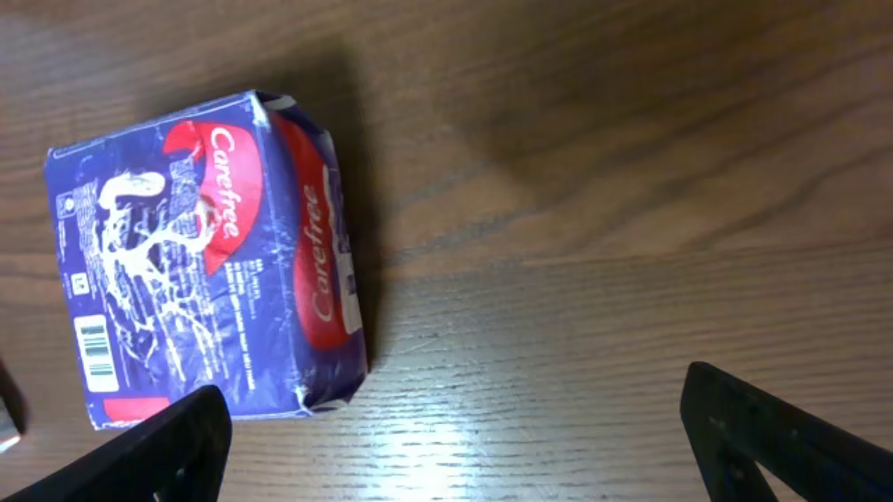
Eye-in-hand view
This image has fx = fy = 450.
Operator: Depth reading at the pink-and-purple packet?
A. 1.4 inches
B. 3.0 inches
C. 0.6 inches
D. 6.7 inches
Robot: D
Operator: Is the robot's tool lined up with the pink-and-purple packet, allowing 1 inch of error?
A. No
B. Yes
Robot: A
